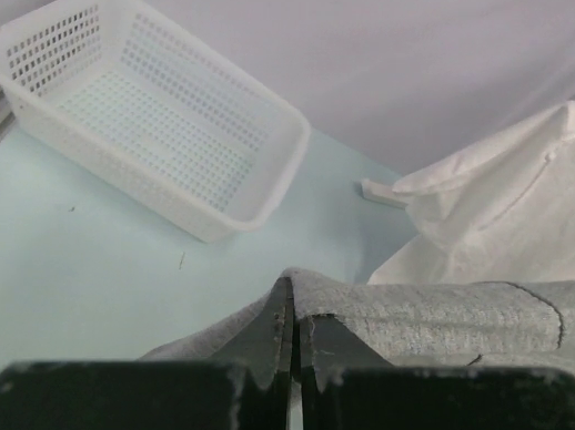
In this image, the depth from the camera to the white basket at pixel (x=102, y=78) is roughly 62.0cm.
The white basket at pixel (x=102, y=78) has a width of 34.9cm.
